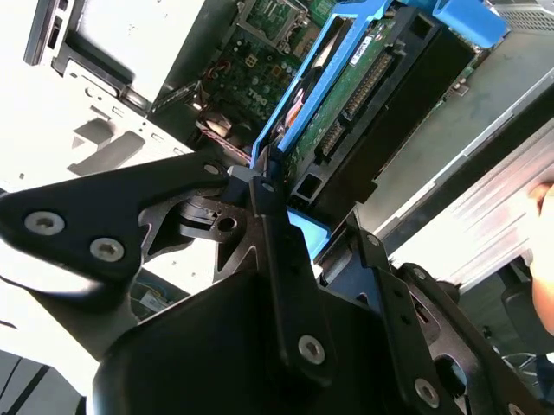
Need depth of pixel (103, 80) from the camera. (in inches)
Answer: Depth: 11.0 in.
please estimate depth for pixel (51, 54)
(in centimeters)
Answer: Approximately 27.4 cm.
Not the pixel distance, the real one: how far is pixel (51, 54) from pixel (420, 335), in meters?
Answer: About 0.328 m, straight-line.
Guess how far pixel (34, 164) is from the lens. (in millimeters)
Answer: Roughly 533 mm.
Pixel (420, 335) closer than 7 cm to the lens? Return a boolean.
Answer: False
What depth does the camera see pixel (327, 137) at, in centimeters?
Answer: Depth: 12.4 cm.
